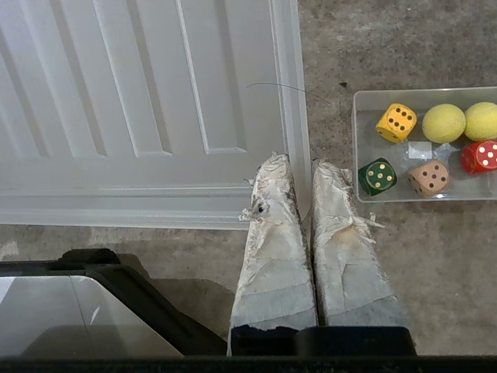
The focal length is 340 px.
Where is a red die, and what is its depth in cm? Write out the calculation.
Pixel: (483, 154)
Edges: (480, 142), (485, 171)
Apparent span = sqrt((485 - 480)^2 + (171 - 142)^2) = 29 px
Actual span ≈ 5.0 cm
Depth = focal length * actual span / apparent span = 340 * 5.0 / 29 = 58.6 cm
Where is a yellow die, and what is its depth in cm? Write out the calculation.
Pixel: (396, 123)
Edges: (385, 138), (408, 107)
Apparent span = sqrt((408 - 385)^2 + (138 - 107)^2) = 39 px
Actual span ≈ 6.2 cm
Depth = focal length * actual span / apparent span = 340 * 6.2 / 39 = 54.1 cm
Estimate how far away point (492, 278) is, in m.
0.59
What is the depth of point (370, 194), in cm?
58.2
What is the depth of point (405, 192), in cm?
58.7
